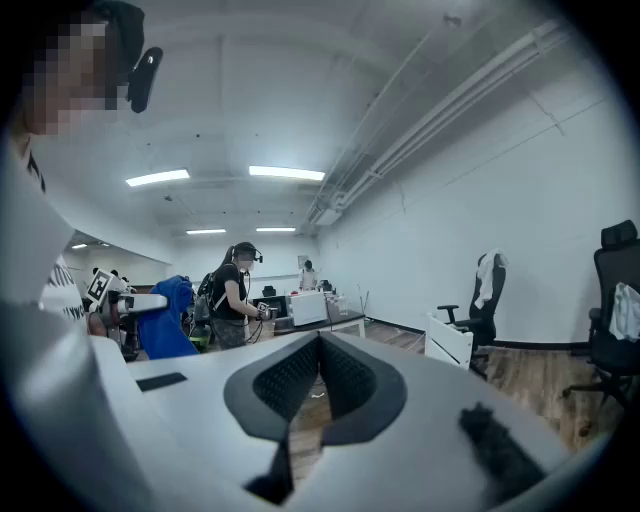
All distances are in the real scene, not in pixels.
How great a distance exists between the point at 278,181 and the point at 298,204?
1141 mm

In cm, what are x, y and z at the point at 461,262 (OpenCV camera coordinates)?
(177.8, 7.6, 154.1)

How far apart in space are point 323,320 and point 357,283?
2.676 metres

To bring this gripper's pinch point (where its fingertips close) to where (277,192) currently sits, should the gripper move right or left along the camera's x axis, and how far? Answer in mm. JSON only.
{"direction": "left", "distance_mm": 1179}

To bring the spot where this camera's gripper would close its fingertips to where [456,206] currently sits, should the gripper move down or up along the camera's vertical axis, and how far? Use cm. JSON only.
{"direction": "up", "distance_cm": 71.2}

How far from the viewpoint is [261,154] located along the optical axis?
8.224 ft

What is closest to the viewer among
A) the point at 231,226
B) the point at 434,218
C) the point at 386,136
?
the point at 434,218

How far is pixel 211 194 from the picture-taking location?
10.444 ft

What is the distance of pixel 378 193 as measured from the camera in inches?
116.06

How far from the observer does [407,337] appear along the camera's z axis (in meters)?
2.115

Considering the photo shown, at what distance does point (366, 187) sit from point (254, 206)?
3175mm

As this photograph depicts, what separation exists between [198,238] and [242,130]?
4.317 metres

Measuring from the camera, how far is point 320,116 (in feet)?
6.313

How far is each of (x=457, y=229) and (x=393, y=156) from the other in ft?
4.528

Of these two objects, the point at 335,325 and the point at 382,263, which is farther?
the point at 382,263

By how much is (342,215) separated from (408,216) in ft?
7.434

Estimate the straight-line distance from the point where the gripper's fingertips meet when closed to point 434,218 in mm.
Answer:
2489

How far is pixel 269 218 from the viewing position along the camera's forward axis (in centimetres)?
486.2

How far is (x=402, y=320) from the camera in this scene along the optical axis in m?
2.473

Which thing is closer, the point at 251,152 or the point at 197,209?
the point at 251,152

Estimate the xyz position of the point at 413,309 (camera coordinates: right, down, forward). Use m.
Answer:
(1.531, 0.900, 2.265)

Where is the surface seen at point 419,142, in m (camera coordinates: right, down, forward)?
(1.294, -1.537, 1.538)

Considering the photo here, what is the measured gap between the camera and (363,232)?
3.487m

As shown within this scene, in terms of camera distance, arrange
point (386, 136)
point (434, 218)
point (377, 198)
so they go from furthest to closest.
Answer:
point (377, 198) → point (386, 136) → point (434, 218)

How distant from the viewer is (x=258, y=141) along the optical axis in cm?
221.0

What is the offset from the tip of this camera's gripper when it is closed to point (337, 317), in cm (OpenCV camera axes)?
(13.7, 50.3, 120.9)

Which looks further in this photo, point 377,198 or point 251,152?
point 377,198
